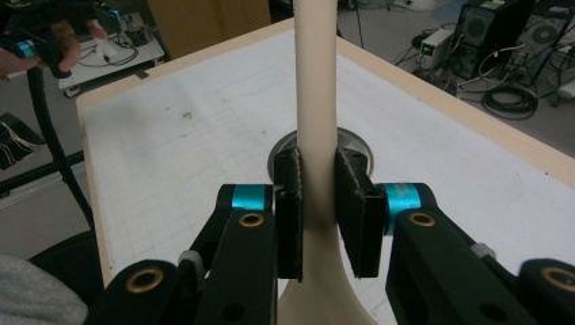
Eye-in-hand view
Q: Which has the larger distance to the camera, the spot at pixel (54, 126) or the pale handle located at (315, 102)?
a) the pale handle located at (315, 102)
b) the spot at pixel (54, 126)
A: b
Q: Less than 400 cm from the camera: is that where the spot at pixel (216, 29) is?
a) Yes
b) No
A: a
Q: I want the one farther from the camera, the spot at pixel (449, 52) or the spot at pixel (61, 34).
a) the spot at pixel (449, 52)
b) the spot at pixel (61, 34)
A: a
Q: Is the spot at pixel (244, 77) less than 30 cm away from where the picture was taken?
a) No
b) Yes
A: a
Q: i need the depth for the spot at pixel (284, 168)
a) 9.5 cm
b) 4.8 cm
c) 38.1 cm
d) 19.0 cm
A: a
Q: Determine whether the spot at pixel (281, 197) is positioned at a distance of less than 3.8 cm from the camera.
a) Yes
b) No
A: b
